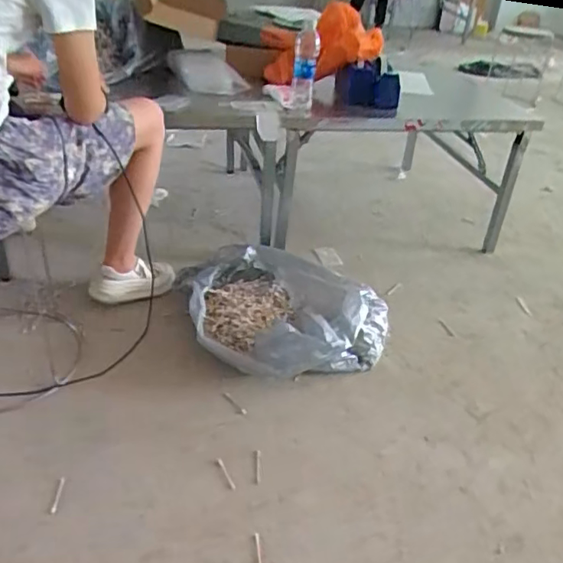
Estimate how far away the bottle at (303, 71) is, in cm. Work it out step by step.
Edges: (311, 19), (299, 111)
True span ~ 24.5 cm
Span in the image = sqrt((311 - 299)**2 + (111 - 19)**2) = 93 px
Focal length ~ 570 px
Distance = focal length * true span / span in the image = 570 * 24.5 / 93 = 150.2 cm
